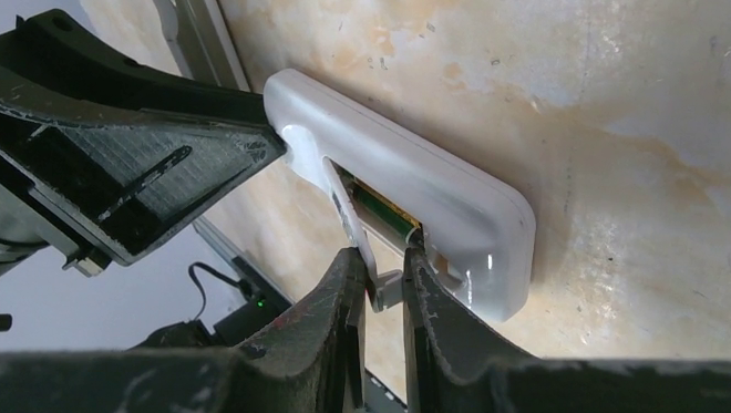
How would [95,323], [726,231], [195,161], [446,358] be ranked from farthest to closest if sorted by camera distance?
[95,323] → [195,161] → [726,231] → [446,358]

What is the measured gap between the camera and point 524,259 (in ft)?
0.427

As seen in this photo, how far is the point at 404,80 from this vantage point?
147 millimetres

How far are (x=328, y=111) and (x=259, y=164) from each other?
0.161 ft

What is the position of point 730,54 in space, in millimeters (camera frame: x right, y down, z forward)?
(60, -25, 73)

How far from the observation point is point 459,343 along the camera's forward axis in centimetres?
7.6

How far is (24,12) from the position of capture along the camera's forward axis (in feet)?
1.845

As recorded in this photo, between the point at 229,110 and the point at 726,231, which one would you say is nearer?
the point at 726,231

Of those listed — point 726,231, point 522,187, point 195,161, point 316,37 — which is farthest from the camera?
point 195,161

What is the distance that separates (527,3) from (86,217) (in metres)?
0.185

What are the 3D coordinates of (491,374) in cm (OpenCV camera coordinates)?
(0.9, 1.2, 3.4)

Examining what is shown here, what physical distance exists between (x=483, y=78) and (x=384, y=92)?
0.152 ft

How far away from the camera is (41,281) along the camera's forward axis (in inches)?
26.49

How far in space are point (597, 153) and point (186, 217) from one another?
0.169 m

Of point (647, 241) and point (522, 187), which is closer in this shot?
point (647, 241)

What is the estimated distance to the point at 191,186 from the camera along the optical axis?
207 millimetres

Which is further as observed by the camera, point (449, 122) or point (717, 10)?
point (449, 122)

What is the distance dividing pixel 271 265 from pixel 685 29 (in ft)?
1.397

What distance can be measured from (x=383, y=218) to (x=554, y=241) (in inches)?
2.24

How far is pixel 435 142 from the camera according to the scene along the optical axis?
0.151 metres

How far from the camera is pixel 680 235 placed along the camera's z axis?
0.098 meters

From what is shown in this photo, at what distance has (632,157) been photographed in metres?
0.098

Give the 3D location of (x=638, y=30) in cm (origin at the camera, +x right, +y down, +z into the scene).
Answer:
(5.0, -3.2, 8.3)
